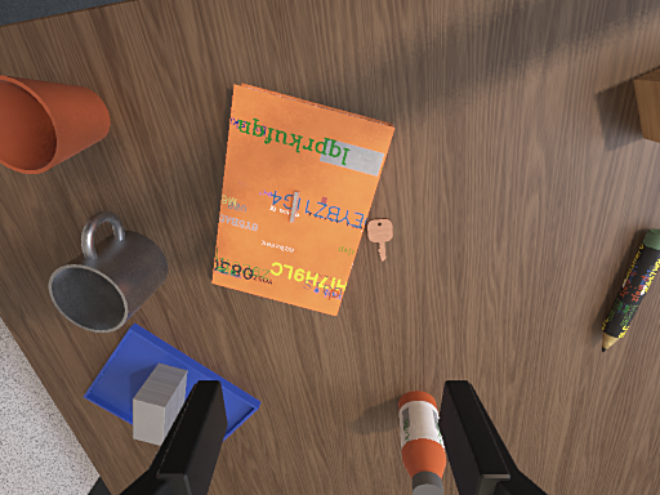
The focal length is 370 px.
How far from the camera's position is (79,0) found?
968mm

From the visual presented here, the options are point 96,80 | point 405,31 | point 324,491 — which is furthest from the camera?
point 324,491

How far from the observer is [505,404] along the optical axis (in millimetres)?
452

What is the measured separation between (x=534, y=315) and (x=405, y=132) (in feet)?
0.777

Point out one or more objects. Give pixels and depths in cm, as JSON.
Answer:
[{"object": "bottle", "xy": [422, 442], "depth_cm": 39.6}, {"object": "mug", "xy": [116, 263], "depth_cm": 35.2}, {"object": "key", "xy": [380, 233], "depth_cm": 36.8}, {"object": "marker", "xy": [633, 289], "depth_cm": 35.0}, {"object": "cup", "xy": [35, 128], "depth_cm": 32.9}, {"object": "block", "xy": [159, 404], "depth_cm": 43.0}]

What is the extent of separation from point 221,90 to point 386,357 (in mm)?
331

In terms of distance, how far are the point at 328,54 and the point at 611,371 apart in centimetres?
44.4

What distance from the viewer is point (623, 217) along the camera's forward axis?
0.339 meters

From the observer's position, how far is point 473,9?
283 mm

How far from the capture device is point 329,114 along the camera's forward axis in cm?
30.7

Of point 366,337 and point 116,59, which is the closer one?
point 116,59

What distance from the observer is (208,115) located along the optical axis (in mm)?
339

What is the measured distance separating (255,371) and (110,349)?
0.192m

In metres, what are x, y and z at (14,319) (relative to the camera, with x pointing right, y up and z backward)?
(-0.402, -0.091, -0.478)

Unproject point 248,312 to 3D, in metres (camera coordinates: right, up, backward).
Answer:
(-0.095, -0.075, -0.433)

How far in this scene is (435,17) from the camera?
11.31 inches

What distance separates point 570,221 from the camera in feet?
1.133
